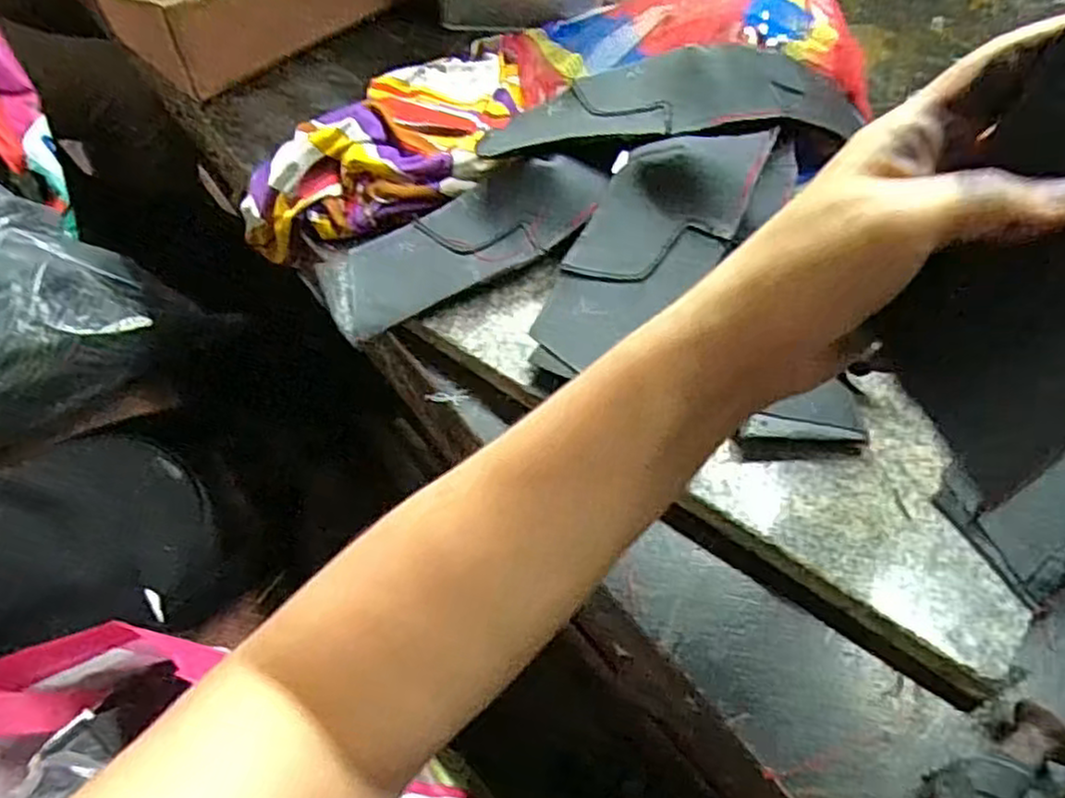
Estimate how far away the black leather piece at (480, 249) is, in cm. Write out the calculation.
Edges: (325, 304), (604, 174)
Actual size ~ 19.6 cm
Apparent size = sqrt((604 - 325)**2 + (304 - 174)**2) = 308 px
Focal length ~ 740 px
Depth = focal length * actual size / apparent size = 740 * 19.6 / 308 = 47.1 cm
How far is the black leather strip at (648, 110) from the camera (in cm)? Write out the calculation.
Edges: (478, 143), (865, 122)
Actual size ~ 25.9 cm
Apparent size = sqrt((865 - 478)**2 + (143 - 122)**2) = 388 px
Depth = focal length * actual size / apparent size = 740 * 25.9 / 388 = 49.4 cm
